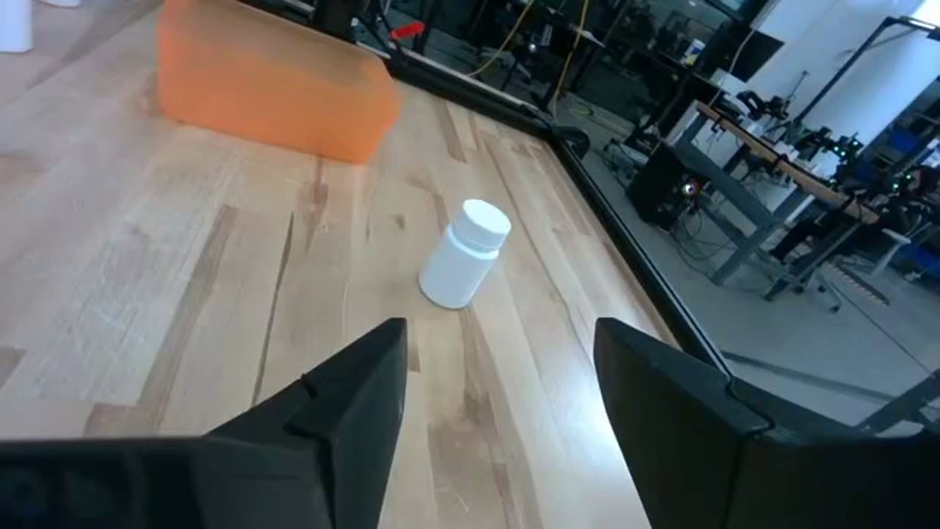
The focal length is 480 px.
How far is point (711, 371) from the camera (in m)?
0.079
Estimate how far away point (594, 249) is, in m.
0.534
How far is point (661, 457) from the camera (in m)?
0.080
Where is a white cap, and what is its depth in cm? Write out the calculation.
Pixel: (481, 225)
Opposite edges: (459, 214), (505, 237)
Span in pixels = √((505 - 459)² + (237 - 214)²) = 51 px
Actual span ≈ 3.3 cm
Distance from the camera = focal length × actual span / span in pixels = 480 × 3.3 / 51 = 31.1 cm
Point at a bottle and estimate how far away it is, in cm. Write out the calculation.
Pixel: (464, 254)
Opposite edges: (437, 302), (493, 206)
Span in pixels = √((493 - 437)² + (302 - 206)²) = 111 px
Actual span ≈ 7.7 cm
Distance from the camera = focal length × actual span / span in pixels = 480 × 7.7 / 111 = 33.3 cm
